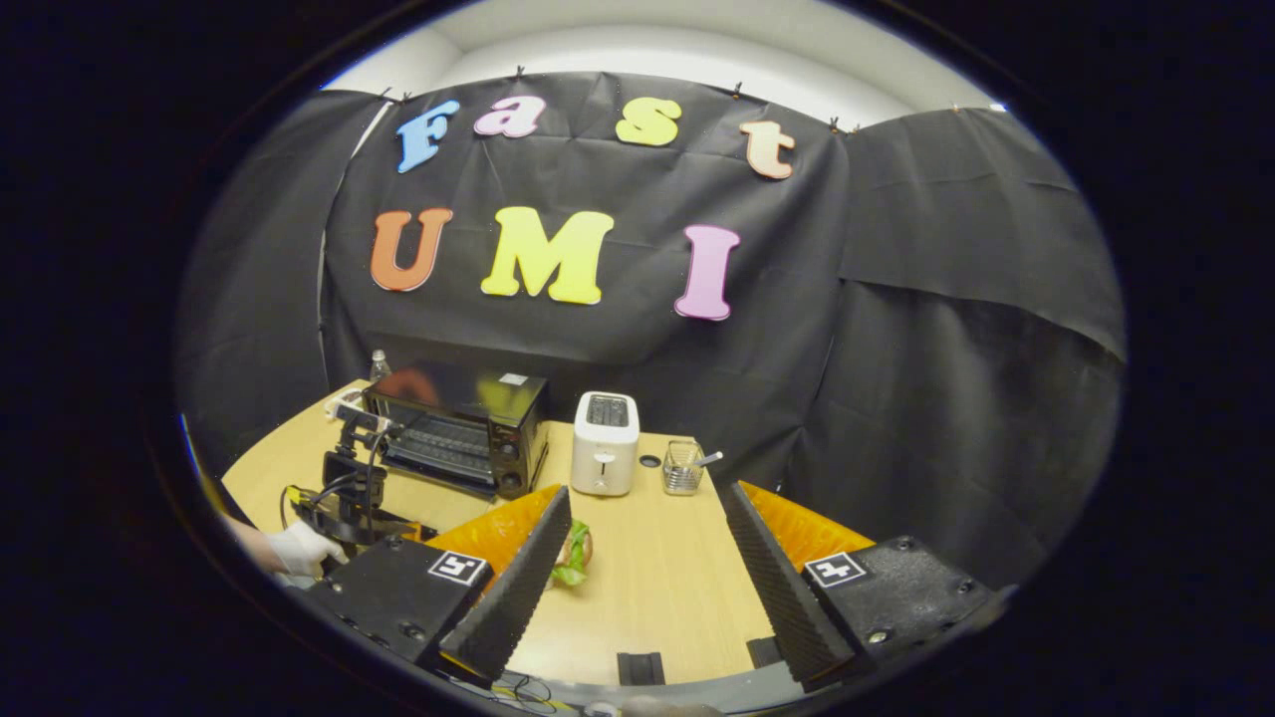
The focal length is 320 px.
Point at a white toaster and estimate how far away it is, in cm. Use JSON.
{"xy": [604, 451], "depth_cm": 55.9}
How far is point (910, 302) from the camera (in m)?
0.575
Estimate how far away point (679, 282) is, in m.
0.846
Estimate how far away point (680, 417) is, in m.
0.952
